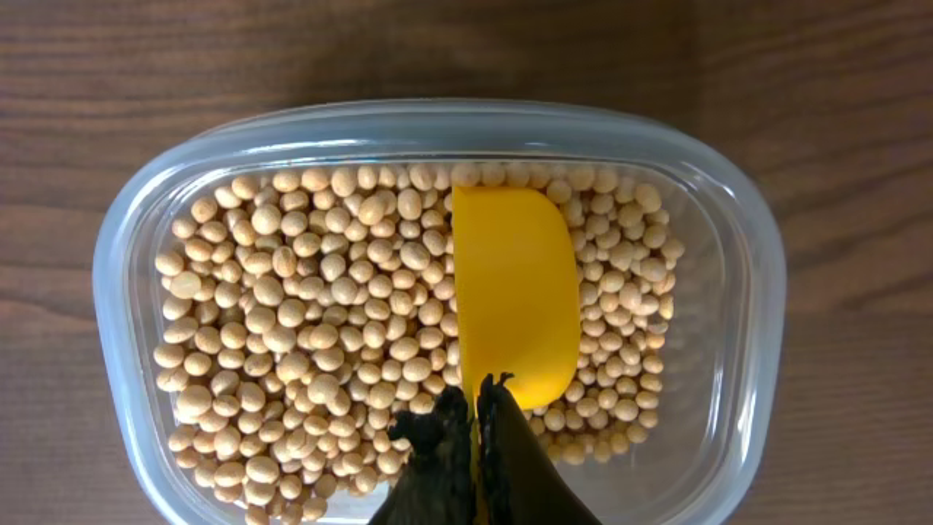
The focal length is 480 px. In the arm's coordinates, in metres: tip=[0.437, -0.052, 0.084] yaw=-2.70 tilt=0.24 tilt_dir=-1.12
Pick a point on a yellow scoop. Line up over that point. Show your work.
Yellow scoop: pixel (513, 254)
Spot straight below the gripper: (462, 367)
Error right in the picture ~ 0.012 m
Error up in the picture ~ 0.032 m
Picture right, in the arm's axes = (cos(yaw), sin(yaw)) = (cos(-2.70), sin(-2.70)) = (-0.904, -0.427)
Picture up, in the arm's axes = (-sin(yaw), cos(yaw)) = (0.427, -0.904)
Move = error right * picture right + error up * picture up = 0.012 * (-0.904, -0.427) + 0.032 * (0.427, -0.904) = (0.003, -0.034) m
Goal = tip + move = (0.437, -0.052) + (0.003, -0.034) = (0.440, -0.086) m
Distance to move = sqrt(0.003**2 + (-0.034)**2) = 0.034 m
Lined up before moving (within 0.02 m)? 0.034 >= 0.02, so no
